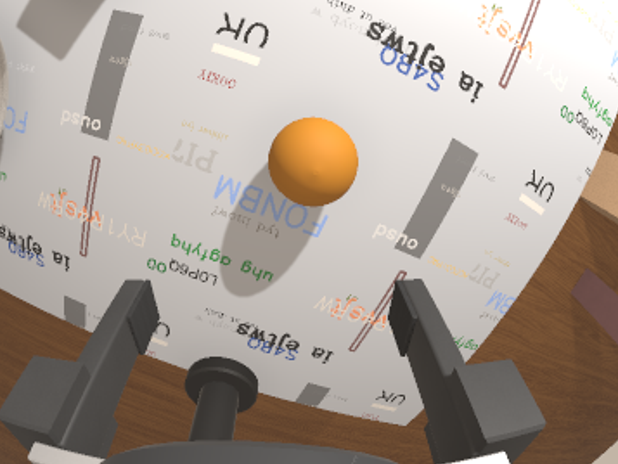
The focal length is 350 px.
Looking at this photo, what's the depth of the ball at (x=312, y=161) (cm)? 22 centimetres
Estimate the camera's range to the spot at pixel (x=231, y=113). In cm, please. 27 centimetres
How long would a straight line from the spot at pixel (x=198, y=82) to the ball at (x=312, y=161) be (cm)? 12 centimetres
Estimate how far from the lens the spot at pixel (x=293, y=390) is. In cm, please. 40 centimetres
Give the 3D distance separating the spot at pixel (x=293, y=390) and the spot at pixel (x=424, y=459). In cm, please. 202 centimetres
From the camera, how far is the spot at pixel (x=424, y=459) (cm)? 180 centimetres
